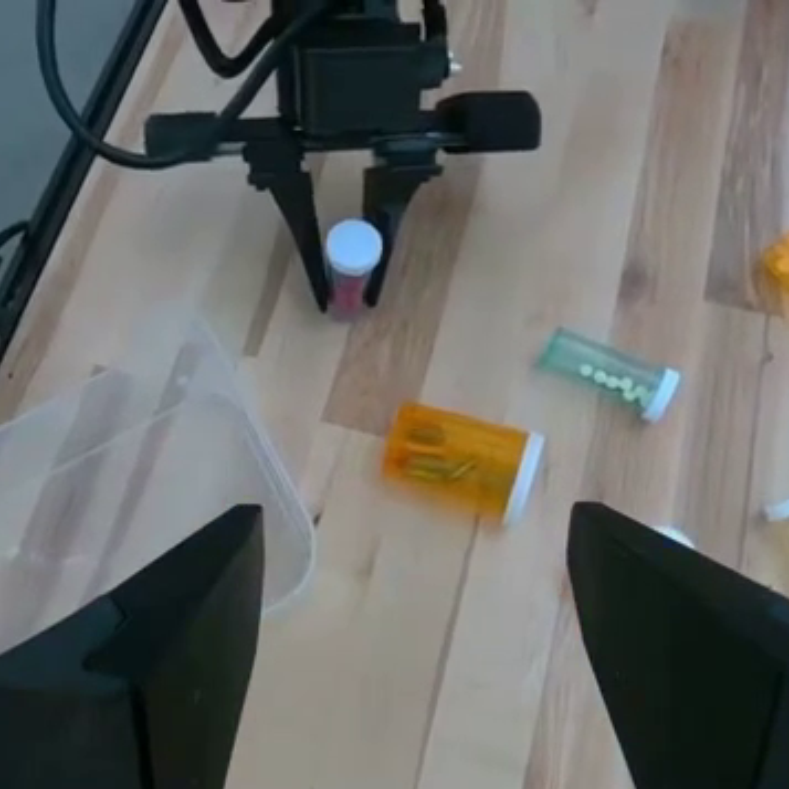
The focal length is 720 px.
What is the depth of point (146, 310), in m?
0.409
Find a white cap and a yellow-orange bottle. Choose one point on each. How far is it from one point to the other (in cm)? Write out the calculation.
White cap: at (354, 239), depth ~ 34.1 cm
Yellow-orange bottle: at (467, 460), depth ~ 33.3 cm
Gap across the image ~ 11.6 cm
Depth gap = 34.1 - 33.3 = 0.8 cm
Straight-line distance = sqrt(gap across the image**2 + depth gap**2) = sqrt(11.6**2 + 0.8**2) = 11.6 cm
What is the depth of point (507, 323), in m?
0.387
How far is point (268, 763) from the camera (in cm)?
32.5
